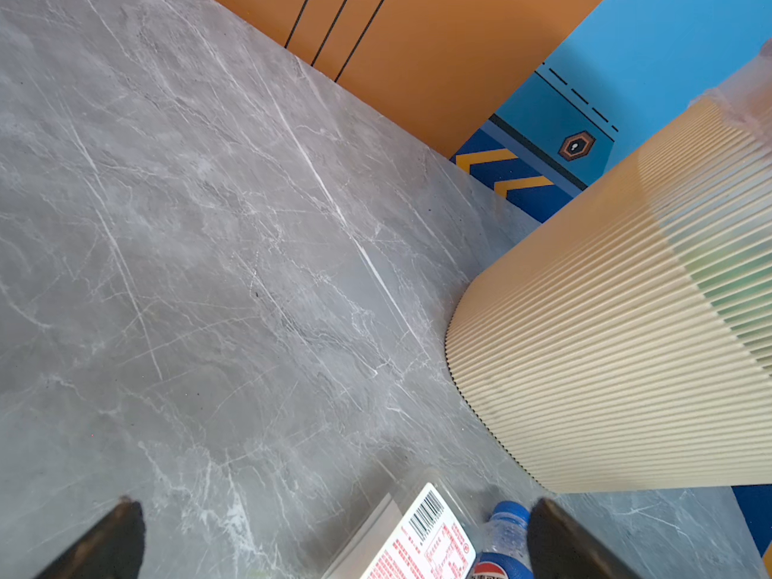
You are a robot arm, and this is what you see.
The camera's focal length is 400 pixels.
Question: Coming at the blue cap at pixel x=508, y=506 from the side nearest the gripper: is that from the right or left in the image?
Answer: left

Question: If someone wants the gripper to touch the blue cap at pixel x=508, y=506, which way, right or left, should they move it in the camera's view?
Answer: right

